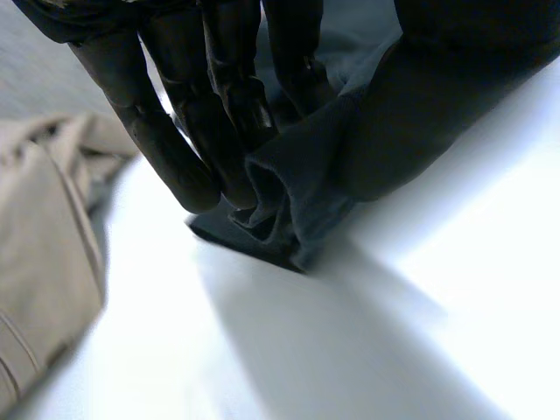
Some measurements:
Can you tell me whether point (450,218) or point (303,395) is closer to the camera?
Point (303,395).
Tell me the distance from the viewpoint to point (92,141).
0.364 meters.
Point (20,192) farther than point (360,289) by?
0.041 meters.
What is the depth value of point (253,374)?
0.192 meters.
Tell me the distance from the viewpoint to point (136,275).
0.281 meters.
